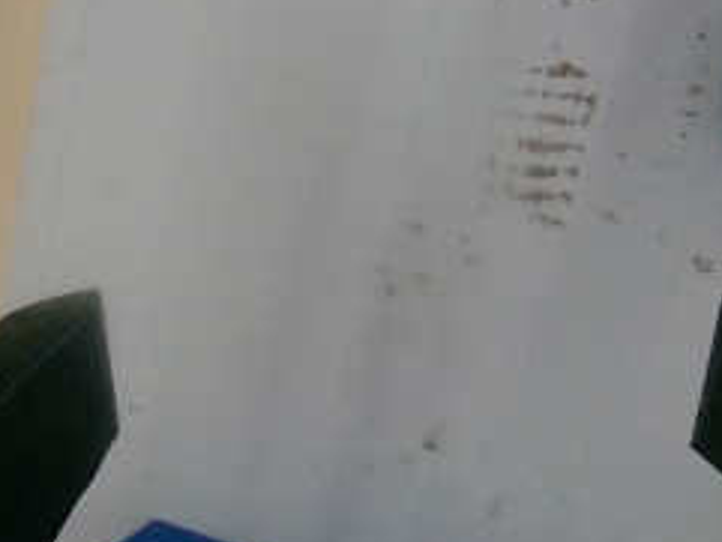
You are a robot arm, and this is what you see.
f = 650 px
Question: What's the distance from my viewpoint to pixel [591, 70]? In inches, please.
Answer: The camera is 11.5 in from pixel [591, 70].

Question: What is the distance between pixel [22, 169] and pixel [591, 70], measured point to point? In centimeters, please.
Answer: Around 29.0 cm, point to point.

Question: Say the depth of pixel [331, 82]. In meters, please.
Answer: I'd say 0.313 m.

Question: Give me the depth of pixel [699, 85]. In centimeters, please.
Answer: Approximately 28.5 cm.

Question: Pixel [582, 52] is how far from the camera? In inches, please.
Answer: 11.5 in from the camera.

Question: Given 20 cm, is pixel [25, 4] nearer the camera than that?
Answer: No

